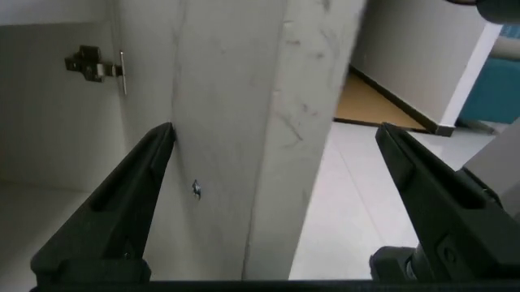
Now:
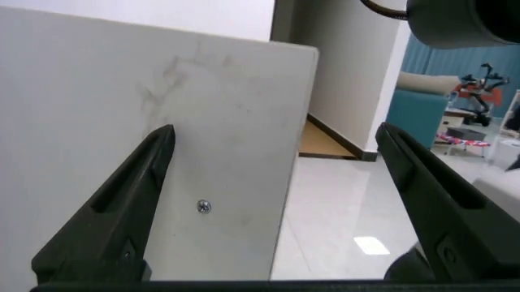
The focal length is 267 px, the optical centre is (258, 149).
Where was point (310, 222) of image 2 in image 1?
[377, 187]
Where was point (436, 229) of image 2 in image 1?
on the gripper
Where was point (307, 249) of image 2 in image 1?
[374, 210]
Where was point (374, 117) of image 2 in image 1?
[456, 88]
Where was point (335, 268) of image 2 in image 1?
[400, 229]
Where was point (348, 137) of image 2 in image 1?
[422, 109]
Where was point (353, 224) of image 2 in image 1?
hidden
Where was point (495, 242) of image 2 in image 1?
on the gripper
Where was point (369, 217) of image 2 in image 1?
hidden
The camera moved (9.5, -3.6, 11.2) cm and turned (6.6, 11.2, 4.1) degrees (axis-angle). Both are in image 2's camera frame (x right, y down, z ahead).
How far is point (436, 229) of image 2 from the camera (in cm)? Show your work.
In image 1: it moves with the camera, so can't triangulate
Depth by eye ≈ 8.7 cm
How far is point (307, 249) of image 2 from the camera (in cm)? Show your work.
In image 1: (374, 210)
Lens distortion: small
Without the rotation = (374, 210) rotated by (-6.6, -11.2, -4.1) degrees = (324, 232)
Disparity in x = 324 - 307 = 17 px
Pixels from centre = 324 - 258 = 66 px
Depth = (focal length · move right - pixels from centre · move ahead) / disparity = (267 · 9.5 - 66 · 11.2) / 17 = (2536.5 - 739.2) / 17 = 1797.3 / 17 = 105.7 cm
